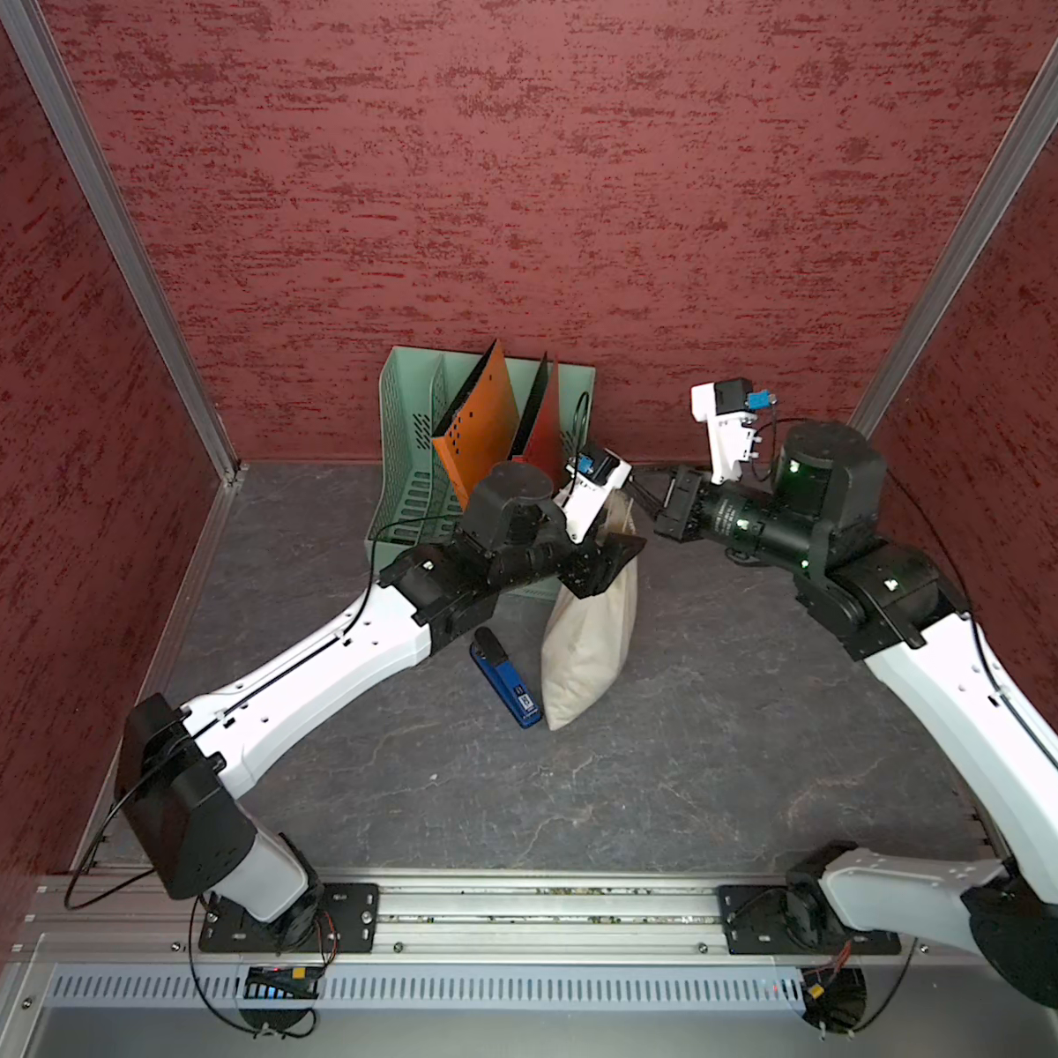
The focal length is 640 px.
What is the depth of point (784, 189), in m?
0.867
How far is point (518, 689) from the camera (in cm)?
90.3
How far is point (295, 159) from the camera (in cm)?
83.9
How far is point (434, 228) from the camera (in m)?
0.906
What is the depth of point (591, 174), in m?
0.851
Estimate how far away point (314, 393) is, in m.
1.146
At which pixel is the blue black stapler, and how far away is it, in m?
(502, 675), 0.913 m
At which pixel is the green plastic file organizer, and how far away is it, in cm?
(417, 389), 105.0 cm
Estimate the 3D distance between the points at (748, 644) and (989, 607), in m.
0.322
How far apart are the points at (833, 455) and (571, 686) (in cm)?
48.5
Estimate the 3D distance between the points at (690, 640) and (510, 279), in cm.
62.4
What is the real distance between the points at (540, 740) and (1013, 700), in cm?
58.5
